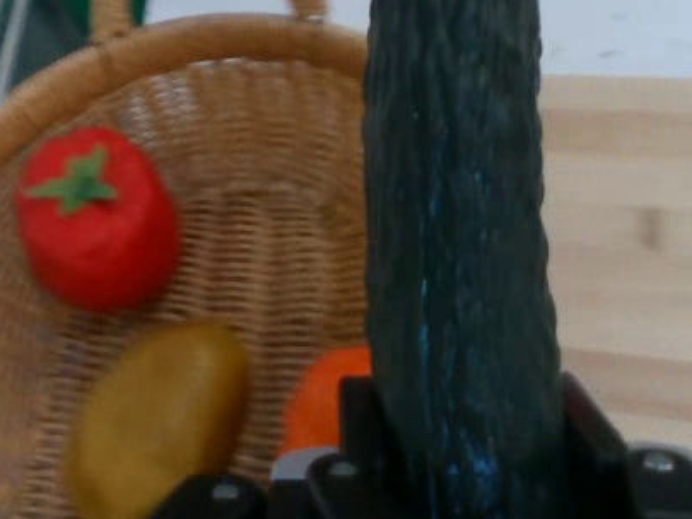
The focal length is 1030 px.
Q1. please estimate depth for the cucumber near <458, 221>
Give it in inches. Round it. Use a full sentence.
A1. The z-distance from the camera to the cucumber near <458, 221> is 6 in.

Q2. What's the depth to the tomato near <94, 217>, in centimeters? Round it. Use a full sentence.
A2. The tomato near <94, 217> appears at a camera distance of 41 cm.

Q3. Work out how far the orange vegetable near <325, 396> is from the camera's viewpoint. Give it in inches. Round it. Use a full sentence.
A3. The estimated depth of the orange vegetable near <325, 396> from the camera is 14 in.

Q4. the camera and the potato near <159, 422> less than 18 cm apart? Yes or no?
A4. No

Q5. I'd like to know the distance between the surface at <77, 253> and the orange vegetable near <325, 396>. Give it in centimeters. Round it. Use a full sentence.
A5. distance from the surface at <77, 253> to the orange vegetable near <325, 396> is roughly 13 cm

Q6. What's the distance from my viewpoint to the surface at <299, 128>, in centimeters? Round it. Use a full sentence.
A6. Seen from the camera, the surface at <299, 128> lies at a depth of 47 cm.

